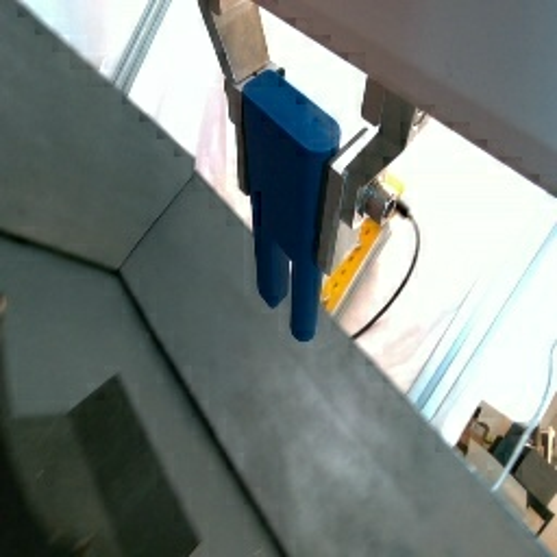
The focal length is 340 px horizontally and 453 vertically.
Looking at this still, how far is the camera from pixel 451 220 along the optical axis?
51.2 cm

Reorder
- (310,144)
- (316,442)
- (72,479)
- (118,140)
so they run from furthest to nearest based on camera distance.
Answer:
(118,140) > (316,442) > (72,479) > (310,144)

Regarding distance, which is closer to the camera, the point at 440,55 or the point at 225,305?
the point at 440,55

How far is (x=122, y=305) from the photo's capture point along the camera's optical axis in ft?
1.45

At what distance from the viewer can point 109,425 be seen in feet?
0.82

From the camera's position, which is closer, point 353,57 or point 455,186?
point 353,57

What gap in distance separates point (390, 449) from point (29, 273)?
412mm

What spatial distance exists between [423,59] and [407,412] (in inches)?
15.36

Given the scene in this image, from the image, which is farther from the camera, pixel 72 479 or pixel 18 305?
pixel 18 305

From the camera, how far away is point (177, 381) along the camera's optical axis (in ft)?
1.33

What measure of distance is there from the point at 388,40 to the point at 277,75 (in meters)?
0.06

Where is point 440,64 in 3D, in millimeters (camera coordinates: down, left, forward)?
(-32, -33, 67)

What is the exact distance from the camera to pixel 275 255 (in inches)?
6.72

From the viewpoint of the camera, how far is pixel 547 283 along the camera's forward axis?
425 millimetres

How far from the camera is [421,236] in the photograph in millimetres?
529

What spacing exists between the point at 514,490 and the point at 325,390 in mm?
2283

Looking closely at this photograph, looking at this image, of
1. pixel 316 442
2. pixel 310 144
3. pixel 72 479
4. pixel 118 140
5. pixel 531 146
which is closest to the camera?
pixel 531 146

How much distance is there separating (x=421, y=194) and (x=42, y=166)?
52.7 cm

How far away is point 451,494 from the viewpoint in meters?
0.35

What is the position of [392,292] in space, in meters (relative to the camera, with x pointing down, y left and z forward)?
(0.014, -0.192, 0.539)

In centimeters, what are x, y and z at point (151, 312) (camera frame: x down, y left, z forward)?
(3.1, 15.8, 44.6)

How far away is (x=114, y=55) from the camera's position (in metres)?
0.94

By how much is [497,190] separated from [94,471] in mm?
553
